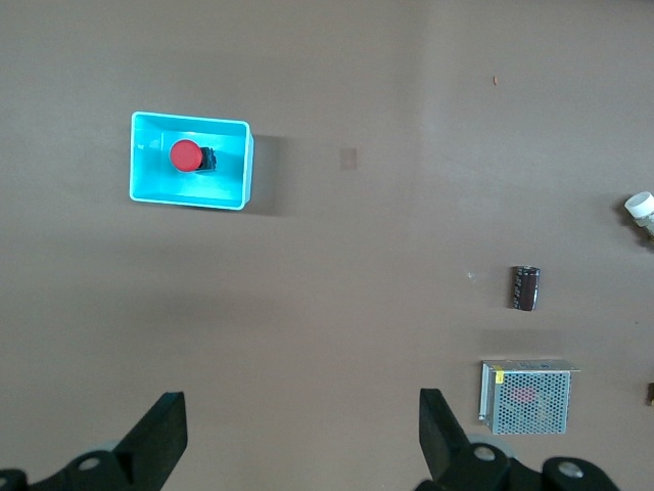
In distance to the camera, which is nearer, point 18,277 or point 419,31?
point 419,31

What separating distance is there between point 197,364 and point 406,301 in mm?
329

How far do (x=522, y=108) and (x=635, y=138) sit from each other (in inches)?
6.67

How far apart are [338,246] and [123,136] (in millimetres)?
341

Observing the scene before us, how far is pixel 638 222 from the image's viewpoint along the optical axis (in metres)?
0.564

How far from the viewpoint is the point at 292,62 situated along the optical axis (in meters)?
0.542

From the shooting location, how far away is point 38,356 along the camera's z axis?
595mm

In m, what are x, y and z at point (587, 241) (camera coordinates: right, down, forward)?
(0.380, -0.012, 0.581)

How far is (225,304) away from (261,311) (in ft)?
0.177

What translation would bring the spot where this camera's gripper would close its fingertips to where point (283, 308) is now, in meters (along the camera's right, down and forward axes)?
(-0.059, 0.025, 0.425)

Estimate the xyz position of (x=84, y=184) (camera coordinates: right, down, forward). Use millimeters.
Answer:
(-351, -93, 561)

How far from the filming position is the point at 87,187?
0.562 m

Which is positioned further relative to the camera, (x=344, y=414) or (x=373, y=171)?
(x=344, y=414)

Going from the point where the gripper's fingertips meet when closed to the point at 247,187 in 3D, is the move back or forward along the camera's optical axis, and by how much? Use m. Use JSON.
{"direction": "forward", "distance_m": 0.361}

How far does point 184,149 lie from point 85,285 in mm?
276

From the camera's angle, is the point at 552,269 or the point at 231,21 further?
the point at 552,269

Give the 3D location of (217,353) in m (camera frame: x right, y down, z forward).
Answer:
(-0.171, 0.156, 0.597)

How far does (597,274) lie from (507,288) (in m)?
0.137

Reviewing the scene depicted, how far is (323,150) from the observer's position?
0.559 m

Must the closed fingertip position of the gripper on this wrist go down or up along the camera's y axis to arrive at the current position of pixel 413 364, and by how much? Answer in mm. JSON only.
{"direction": "down", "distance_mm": 113}

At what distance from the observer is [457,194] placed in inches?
22.41

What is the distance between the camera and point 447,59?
54.3cm

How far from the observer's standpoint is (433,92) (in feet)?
1.803

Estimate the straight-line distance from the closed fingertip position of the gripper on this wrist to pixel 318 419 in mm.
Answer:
493

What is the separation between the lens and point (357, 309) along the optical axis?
59.1cm
